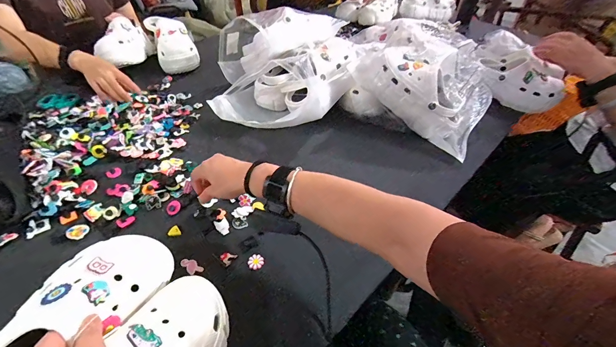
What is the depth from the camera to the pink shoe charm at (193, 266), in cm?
46.8
